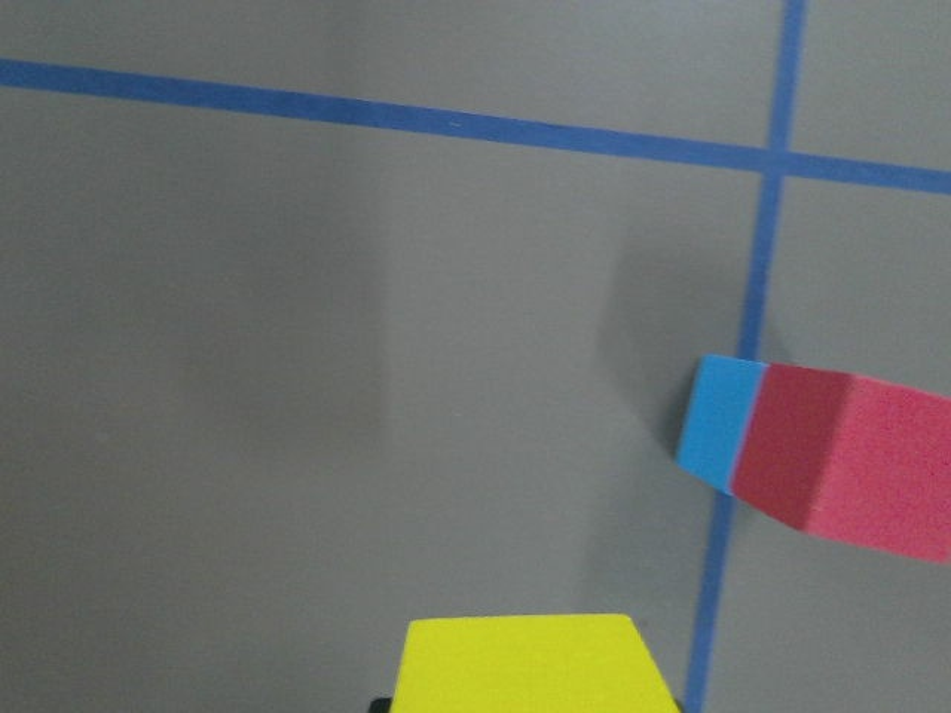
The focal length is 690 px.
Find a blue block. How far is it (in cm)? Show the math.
Pixel: (724, 424)
Edge pixels: (701, 478), (733, 358)
Size in the image = √((733 - 701)² + (478 - 358)²) = 124 px
Real size ≈ 4.9 cm
Distance = focal length · real size / size in the image = 690 · 4.9 / 124 = 27.3 cm
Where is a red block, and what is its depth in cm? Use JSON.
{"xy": [862, 467], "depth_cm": 20.8}
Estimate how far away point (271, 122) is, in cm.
26.6
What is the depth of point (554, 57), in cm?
27.7
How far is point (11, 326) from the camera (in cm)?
26.3
